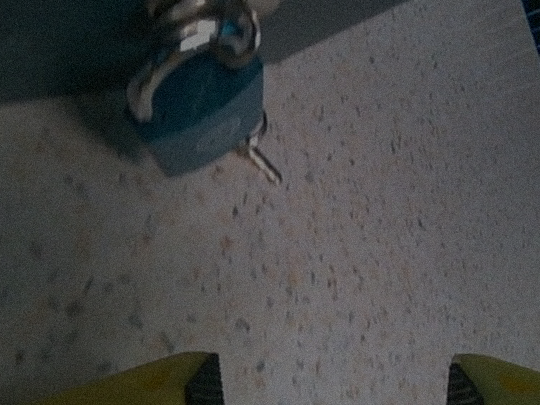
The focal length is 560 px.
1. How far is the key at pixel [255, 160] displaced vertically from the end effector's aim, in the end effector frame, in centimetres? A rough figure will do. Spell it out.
one centimetre up
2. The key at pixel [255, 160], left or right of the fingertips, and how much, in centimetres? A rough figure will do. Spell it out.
two centimetres to the left
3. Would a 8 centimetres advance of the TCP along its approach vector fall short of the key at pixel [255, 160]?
no
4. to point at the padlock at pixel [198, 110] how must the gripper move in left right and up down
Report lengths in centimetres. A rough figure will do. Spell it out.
two centimetres to the left, four centimetres up
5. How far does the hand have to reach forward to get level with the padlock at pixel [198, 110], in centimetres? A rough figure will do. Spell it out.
two centimetres
